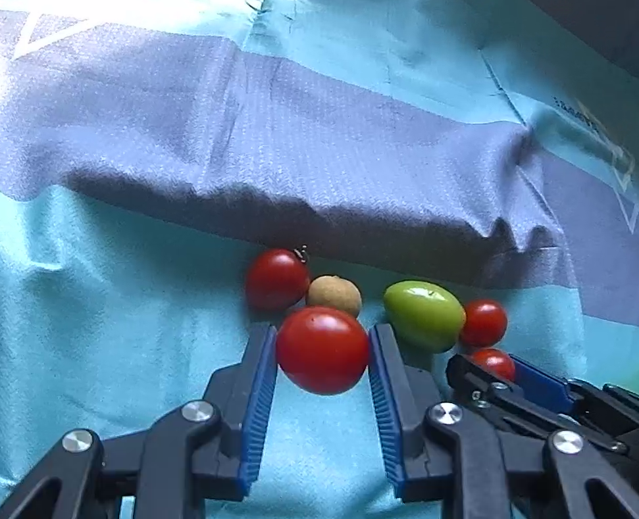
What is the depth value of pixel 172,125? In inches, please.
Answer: 8.0 inches.
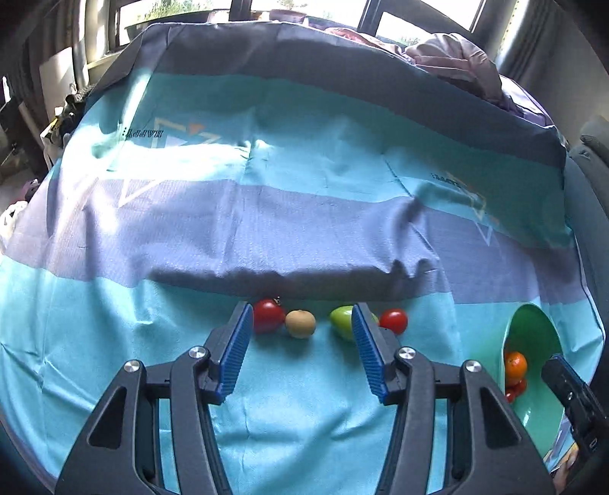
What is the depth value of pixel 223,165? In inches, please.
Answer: 11.7 inches.
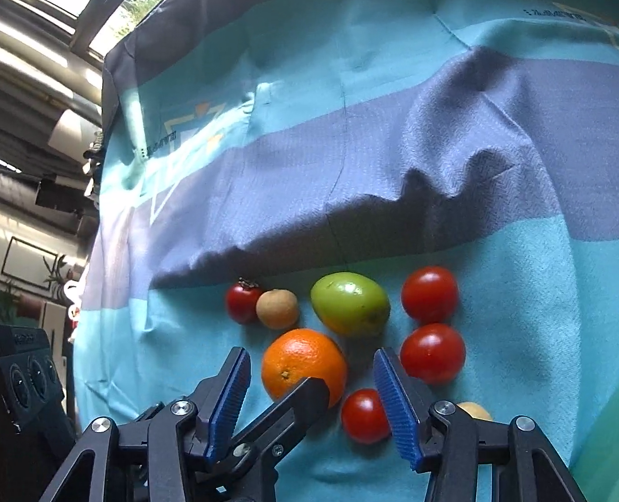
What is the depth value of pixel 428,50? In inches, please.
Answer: 8.0 inches.
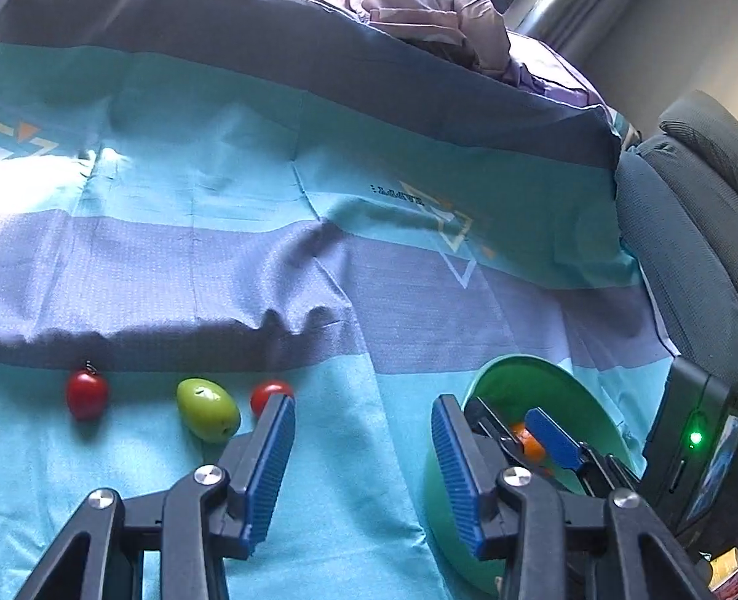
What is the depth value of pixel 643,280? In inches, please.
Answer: 24.2 inches.
